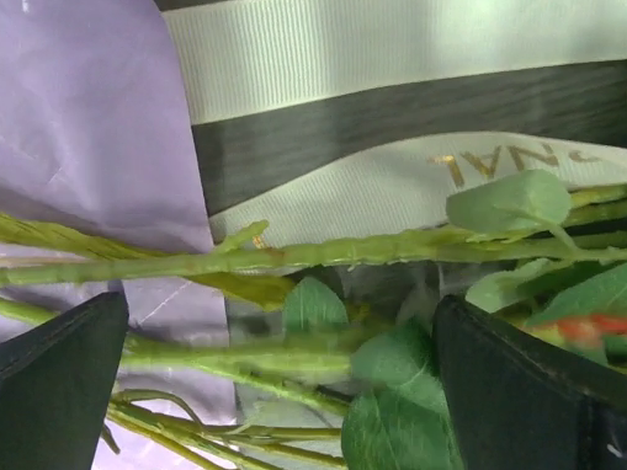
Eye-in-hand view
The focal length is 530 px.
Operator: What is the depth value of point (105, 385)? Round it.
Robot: about 13 cm
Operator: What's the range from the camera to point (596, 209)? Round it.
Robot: about 12 cm
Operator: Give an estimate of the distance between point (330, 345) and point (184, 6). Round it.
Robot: about 8 cm
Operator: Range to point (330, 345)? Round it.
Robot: about 13 cm
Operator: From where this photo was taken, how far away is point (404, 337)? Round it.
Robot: about 13 cm
